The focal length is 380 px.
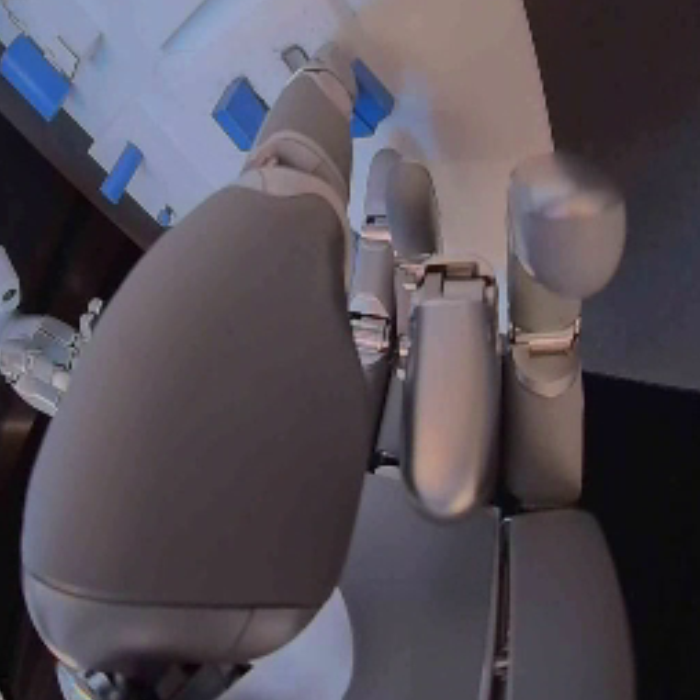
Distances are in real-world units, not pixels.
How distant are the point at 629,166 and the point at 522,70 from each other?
57 millimetres

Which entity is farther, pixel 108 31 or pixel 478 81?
pixel 108 31

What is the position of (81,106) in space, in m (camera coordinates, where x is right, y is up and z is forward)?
(-0.234, 0.162, 0.244)

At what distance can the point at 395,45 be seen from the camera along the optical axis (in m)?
0.116

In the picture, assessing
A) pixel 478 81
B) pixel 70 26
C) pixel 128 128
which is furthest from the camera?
pixel 128 128

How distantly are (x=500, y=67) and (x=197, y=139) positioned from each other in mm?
190

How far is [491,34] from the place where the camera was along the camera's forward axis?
0.099 metres

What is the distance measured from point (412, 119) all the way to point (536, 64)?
0.055 meters

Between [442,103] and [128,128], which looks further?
[128,128]

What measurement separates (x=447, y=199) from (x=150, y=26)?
0.163 meters

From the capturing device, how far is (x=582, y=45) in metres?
0.091

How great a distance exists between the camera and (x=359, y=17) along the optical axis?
110mm

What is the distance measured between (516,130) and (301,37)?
0.087m

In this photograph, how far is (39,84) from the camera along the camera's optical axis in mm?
197

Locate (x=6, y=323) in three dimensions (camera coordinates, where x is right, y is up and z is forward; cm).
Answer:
(-38.2, 0.3, 31.6)

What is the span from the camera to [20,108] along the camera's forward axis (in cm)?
31.7

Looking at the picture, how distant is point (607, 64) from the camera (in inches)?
3.65

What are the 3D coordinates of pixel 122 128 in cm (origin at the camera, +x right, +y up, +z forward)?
(-17.5, 13.2, 23.4)

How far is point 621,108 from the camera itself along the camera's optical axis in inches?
4.04

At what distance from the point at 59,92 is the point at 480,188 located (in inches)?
12.27

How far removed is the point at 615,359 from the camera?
23.6 cm

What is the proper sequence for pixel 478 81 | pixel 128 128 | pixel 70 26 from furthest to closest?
pixel 128 128
pixel 70 26
pixel 478 81
